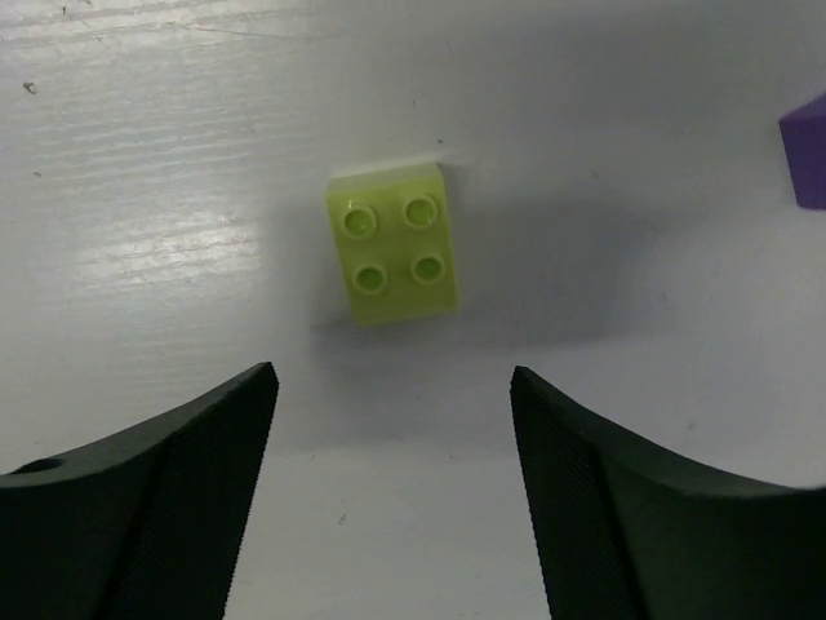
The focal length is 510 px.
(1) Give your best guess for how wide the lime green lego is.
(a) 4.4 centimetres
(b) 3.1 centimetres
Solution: b
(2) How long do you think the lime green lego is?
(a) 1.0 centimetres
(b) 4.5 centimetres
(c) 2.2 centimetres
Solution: b
